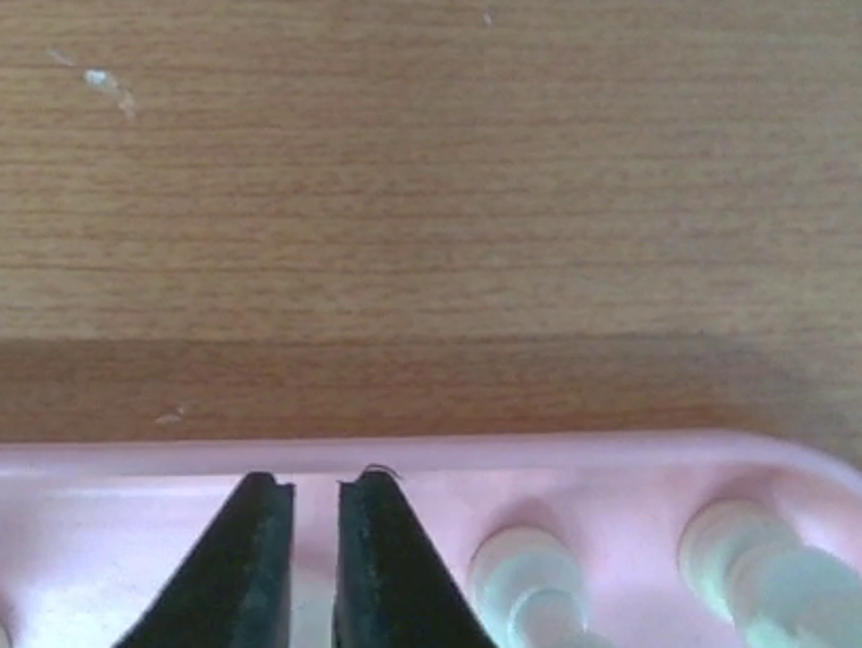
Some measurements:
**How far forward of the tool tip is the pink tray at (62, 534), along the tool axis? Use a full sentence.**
The along-axis distance from the fingertips to the pink tray at (62, 534) works out to 1.5 cm.

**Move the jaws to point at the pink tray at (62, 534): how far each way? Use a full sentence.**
The planar move that aligns the end effector with the pink tray at (62, 534) is 3.7 cm left and 1.9 cm down.

